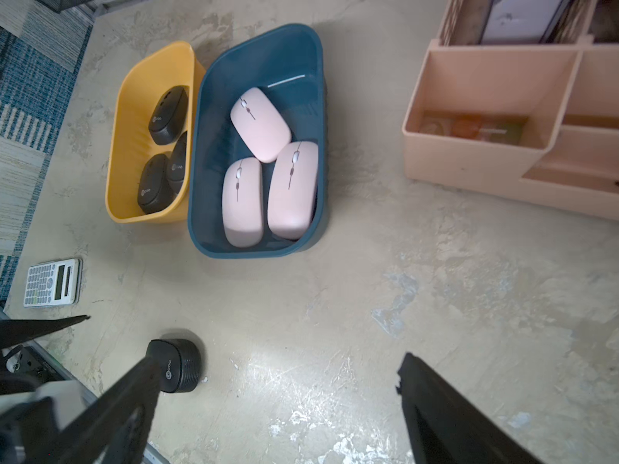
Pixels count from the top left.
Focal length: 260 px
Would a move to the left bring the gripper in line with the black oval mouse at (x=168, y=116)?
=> Yes
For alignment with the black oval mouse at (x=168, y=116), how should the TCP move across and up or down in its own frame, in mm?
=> Left by 178 millimeters, up by 54 millimeters.
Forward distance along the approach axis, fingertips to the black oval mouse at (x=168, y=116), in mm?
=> Approximately 380 millimeters.
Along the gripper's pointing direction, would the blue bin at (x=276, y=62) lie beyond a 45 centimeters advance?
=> No
